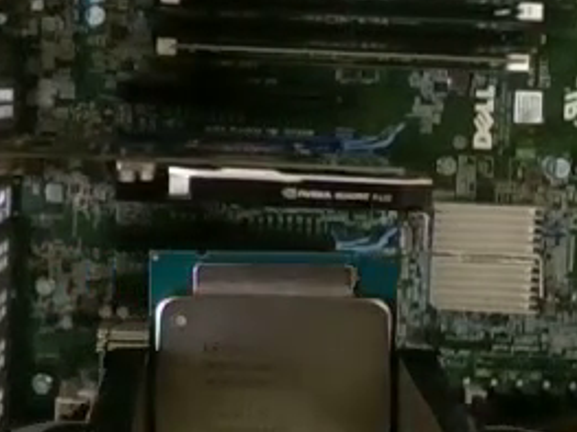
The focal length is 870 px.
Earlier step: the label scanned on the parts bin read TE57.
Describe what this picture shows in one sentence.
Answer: A computer processor with a metal lid is held between dark gripper fingers above a green Dell motherboard fitted with an NVIDIA graphics card.
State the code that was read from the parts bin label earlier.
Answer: TE57
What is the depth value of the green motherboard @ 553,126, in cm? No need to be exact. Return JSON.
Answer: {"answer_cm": 37}
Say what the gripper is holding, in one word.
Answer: CPU
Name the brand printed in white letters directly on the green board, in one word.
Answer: Dell
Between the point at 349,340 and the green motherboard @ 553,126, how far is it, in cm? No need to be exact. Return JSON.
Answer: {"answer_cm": 24}
